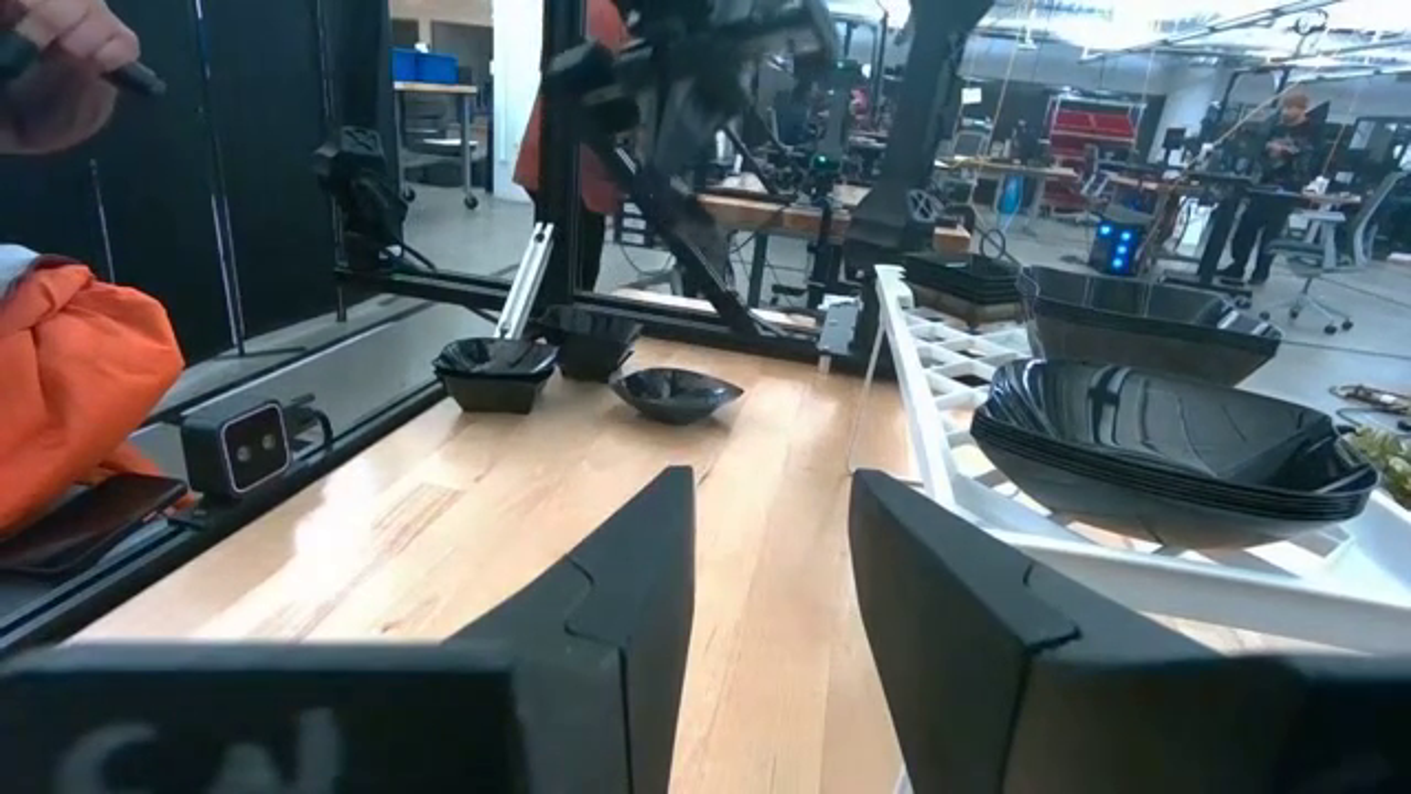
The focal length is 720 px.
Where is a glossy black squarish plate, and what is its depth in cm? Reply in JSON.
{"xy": [677, 395], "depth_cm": 60.1}
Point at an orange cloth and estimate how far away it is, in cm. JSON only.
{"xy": [91, 353], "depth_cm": 39.2}
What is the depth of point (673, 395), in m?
0.60
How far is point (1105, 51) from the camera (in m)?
3.97
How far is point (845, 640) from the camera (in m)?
0.36
